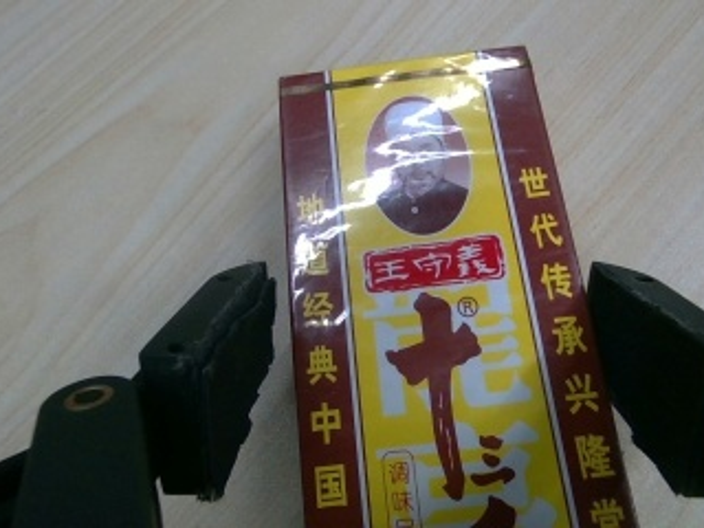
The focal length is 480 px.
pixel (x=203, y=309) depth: 78 mm
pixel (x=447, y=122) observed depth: 103 mm
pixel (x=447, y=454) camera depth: 86 mm
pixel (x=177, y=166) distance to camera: 138 mm
